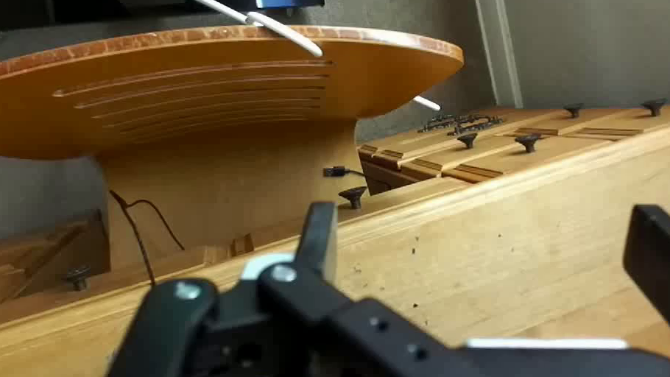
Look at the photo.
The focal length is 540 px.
how about the spot at pixel [541, 299], is it farther than 70 centimetres from the camera
Return a boolean.
false
Along the viewing direction, how far away is the spot at pixel [338, 351]? No need to be exact.
9 centimetres
what is distance of the spot at pixel [28, 34] to the camera
No need to be exact.
109 centimetres
what depth is the spot at pixel [498, 283] at
No need to be exact.
50 centimetres
Depth-wise, which is further back, the spot at pixel [16, 168] or the spot at pixel [210, 123]?
the spot at pixel [16, 168]
What's the distance to the spot at pixel [542, 55] from the camera position? No need to be exact.
102 centimetres
